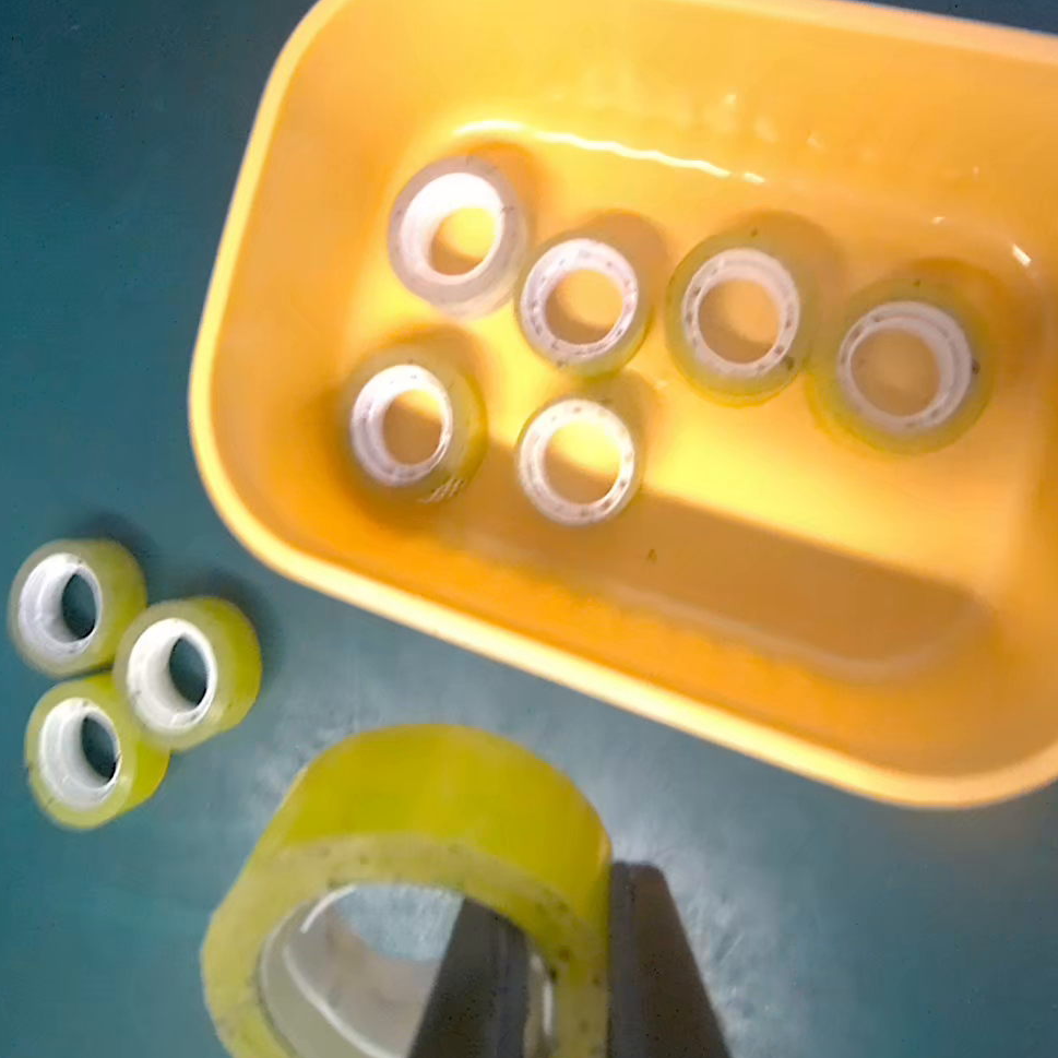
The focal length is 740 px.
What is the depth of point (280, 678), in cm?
27.2
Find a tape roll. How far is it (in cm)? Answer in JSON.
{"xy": [66, 652], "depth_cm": 27.3}
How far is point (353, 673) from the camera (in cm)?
26.7
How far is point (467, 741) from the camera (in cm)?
8.9
